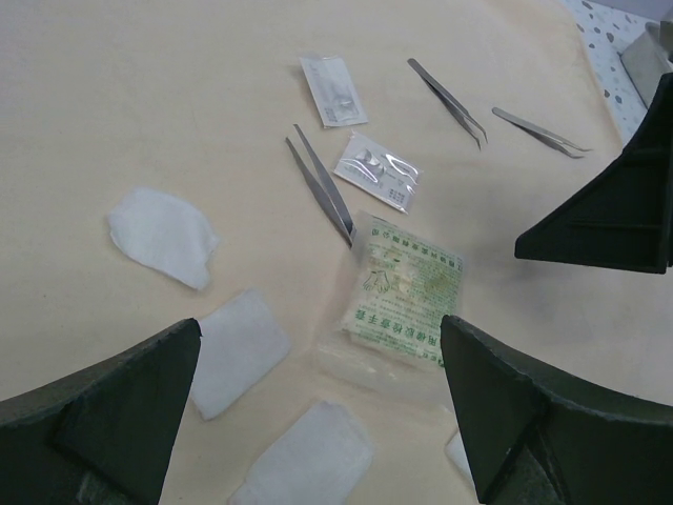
Does the green sachet at (x=405, y=289) or the point at (x=217, y=416) sit farther from the camera?
1: the point at (x=217, y=416)
2: the green sachet at (x=405, y=289)

2

Estimate depth: the point at (x=63, y=410).
1: 7 cm
2: 12 cm

1

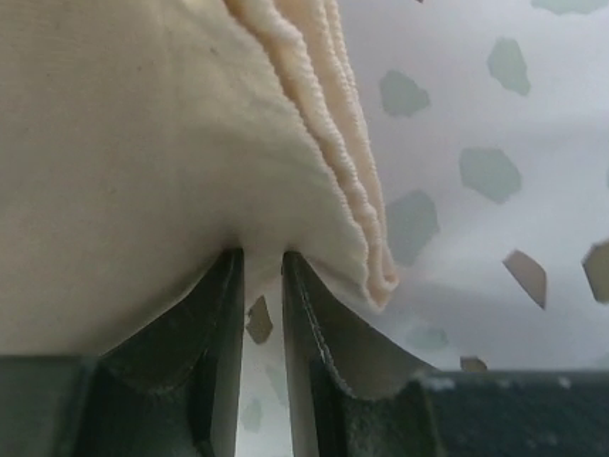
Does the point at (x=351, y=196) or the cloth at (x=14, y=132) sit farther from the camera?
1: the point at (x=351, y=196)
2: the cloth at (x=14, y=132)

1

Estimate depth: the point at (x=408, y=234).
1: 15 cm
2: 34 cm
3: 23 cm
4: 10 cm

1

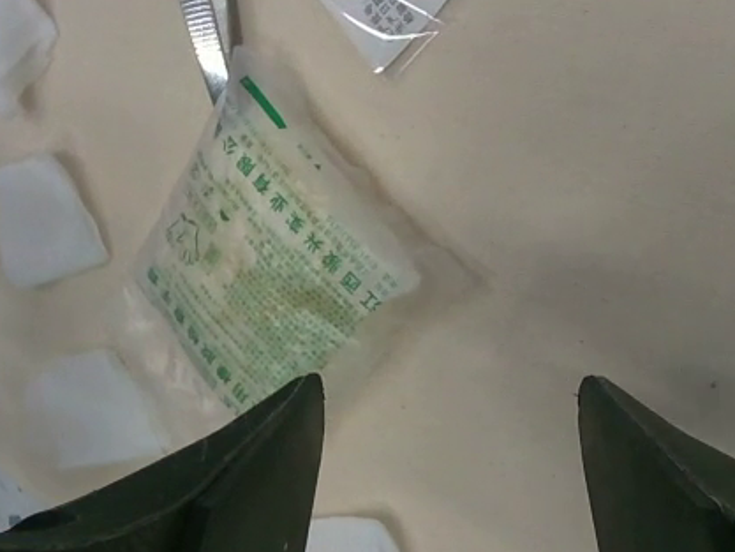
Does the point at (x=594, y=166) or the point at (x=256, y=346) sit farther from the camera?
1: the point at (x=256, y=346)
2: the point at (x=594, y=166)

1

Estimate depth: the green sachet at (x=263, y=267).
1: 58 cm
2: 21 cm
3: 35 cm

2

